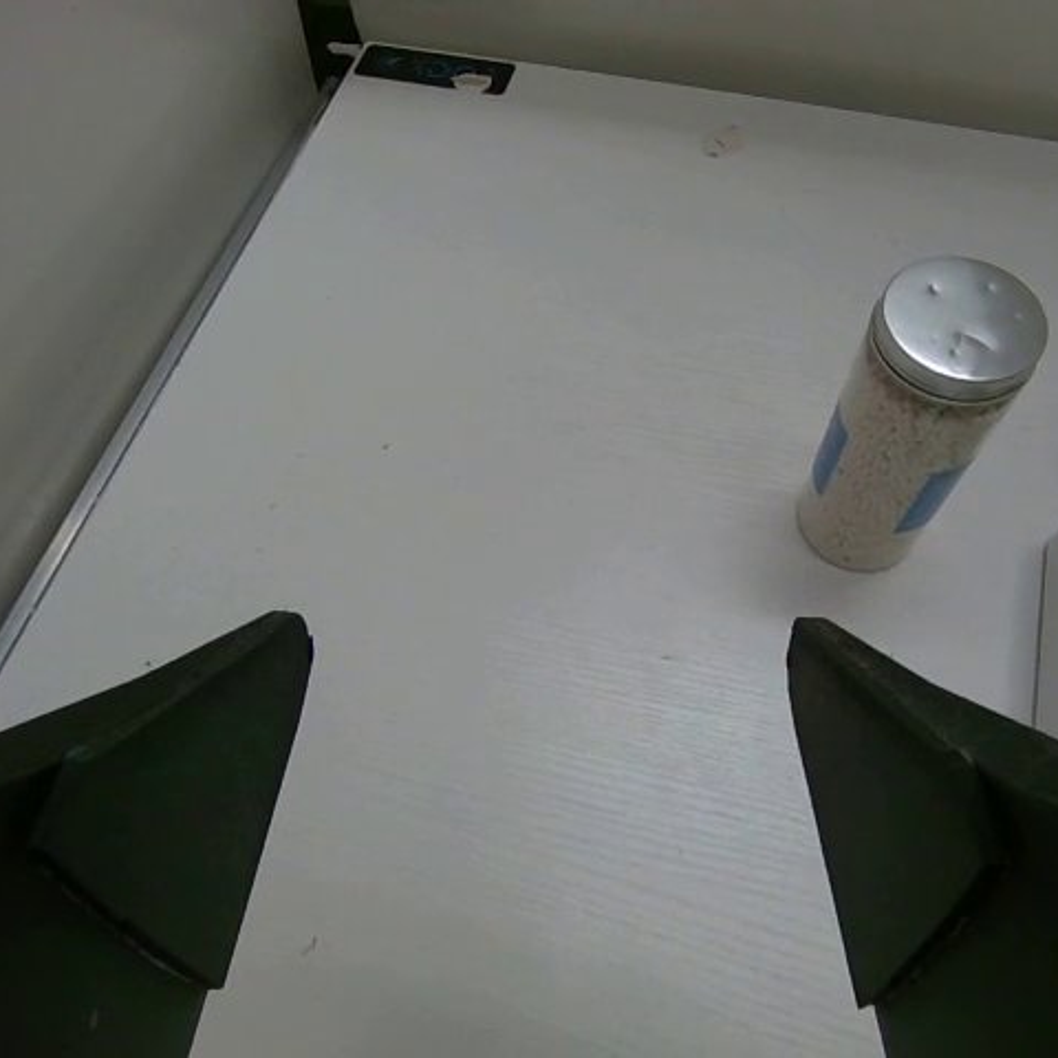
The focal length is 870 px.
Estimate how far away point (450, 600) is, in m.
0.415
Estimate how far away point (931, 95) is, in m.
0.554
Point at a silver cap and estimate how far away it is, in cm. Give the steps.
Position in the image: (955, 325)
Edge pixels: (884, 291), (1034, 366)
Span in the image = √((1034 - 884)² + (366 - 291)²) = 168 px
Physical span ≈ 5.6 cm
Distance = focal length × physical span / span in the image = 870 × 5.6 / 168 = 29.0 cm
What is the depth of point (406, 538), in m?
0.431
